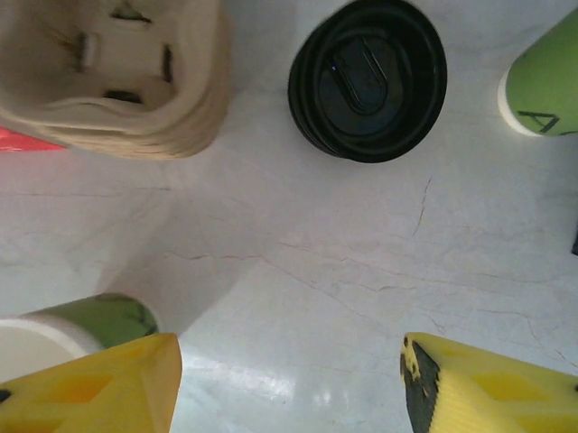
Query: At what distance from the camera does the cardboard cup carrier seen at column 117, row 72 appear?
Options: 41 cm | 58 cm | 20 cm | 29 cm
Result: 20 cm
Query: Do you think the black round lid seen at column 368, row 78 or the point at column 195, row 373 is closer to the camera?
Options: the black round lid seen at column 368, row 78 | the point at column 195, row 373
Result: the black round lid seen at column 368, row 78
Query: Using depth, how far is the point at column 54, row 263 from the black round lid seen at column 368, row 78?
Options: 51 cm | 25 cm
Result: 25 cm
Query: how far the cardboard cup carrier seen at column 117, row 72 from the point at column 293, row 168
Options: 6 cm | 13 cm
Result: 13 cm
